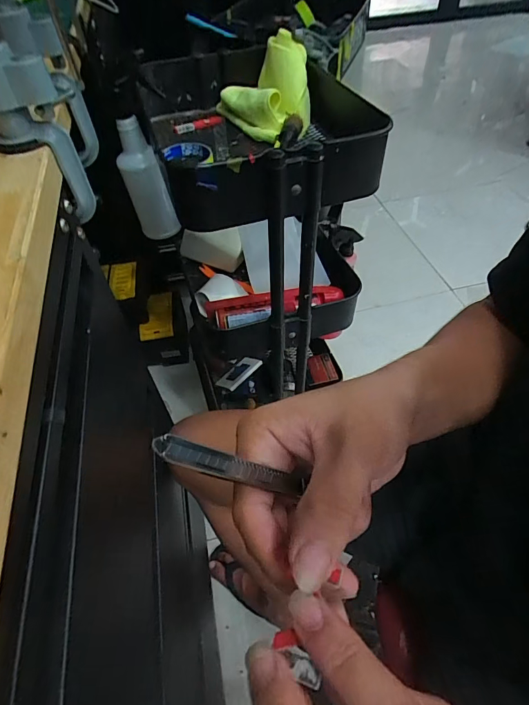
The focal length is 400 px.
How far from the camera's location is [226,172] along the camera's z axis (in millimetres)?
458

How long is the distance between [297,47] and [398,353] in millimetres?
914

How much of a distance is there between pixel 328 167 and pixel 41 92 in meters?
0.307

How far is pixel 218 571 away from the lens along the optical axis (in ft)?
2.815

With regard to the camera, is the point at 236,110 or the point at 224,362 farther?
the point at 224,362

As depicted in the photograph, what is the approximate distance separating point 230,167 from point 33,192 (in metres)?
0.227

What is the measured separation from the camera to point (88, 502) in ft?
2.038

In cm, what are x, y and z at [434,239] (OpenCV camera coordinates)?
(67.9, -45.5, 158.7)

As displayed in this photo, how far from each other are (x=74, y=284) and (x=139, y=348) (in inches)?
31.88

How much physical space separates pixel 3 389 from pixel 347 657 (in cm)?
18.8

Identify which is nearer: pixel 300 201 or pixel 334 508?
pixel 334 508

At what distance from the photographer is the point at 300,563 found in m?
0.154

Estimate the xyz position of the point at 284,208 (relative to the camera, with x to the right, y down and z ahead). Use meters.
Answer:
(0.026, -0.186, 0.511)

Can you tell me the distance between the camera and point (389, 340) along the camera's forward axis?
1.281m

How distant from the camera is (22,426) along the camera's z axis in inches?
7.89

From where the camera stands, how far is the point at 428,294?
1.375 metres

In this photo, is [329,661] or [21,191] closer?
[329,661]

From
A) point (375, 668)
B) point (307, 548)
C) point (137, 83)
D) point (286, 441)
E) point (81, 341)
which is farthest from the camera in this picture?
point (137, 83)

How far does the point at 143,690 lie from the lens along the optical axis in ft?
1.784

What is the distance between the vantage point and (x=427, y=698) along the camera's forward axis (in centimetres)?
15.6

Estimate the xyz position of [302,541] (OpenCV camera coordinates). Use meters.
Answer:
(0.015, 0.075, 0.158)

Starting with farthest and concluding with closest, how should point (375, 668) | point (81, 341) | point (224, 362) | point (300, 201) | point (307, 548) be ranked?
point (224, 362) → point (300, 201) → point (81, 341) → point (307, 548) → point (375, 668)

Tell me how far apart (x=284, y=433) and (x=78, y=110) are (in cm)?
45.5
